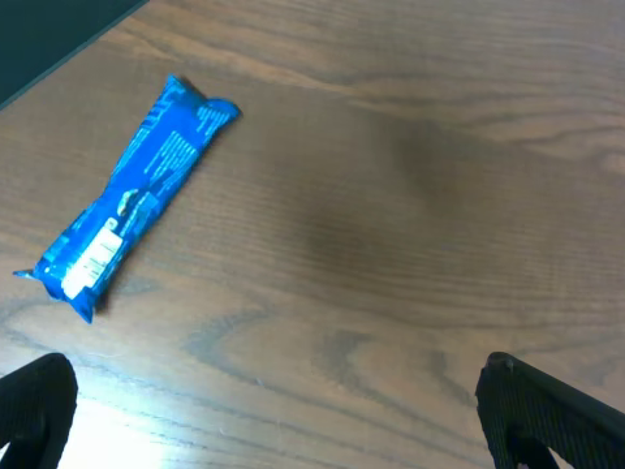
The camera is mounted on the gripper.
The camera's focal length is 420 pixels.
Is the blue packet at column 186, row 117 on the left or right of the gripper as seen in the photo?
left

How far do you have to raise or lower the gripper, in its own frame, to point straight at the blue packet at column 186, row 117? (Unit: centimetres) No need to be exact.
2 up

In the approach direction, what's the distance between the fingertips and the blue packet at column 186, row 117? (Unit: centimetres) No need to be exact. Just the number.
22

